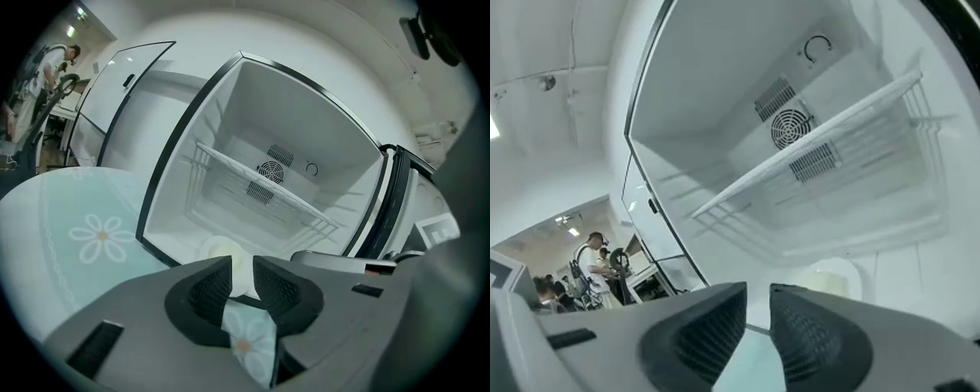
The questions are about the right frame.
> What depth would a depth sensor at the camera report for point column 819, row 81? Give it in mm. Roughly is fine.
217 millimetres
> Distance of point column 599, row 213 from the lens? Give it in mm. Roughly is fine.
3268 millimetres
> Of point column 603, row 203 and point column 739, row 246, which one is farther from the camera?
point column 603, row 203
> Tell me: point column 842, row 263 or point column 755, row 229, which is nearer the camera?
point column 842, row 263
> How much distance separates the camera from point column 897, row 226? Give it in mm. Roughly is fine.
200 millimetres
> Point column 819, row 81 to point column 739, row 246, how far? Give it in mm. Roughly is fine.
312 millimetres
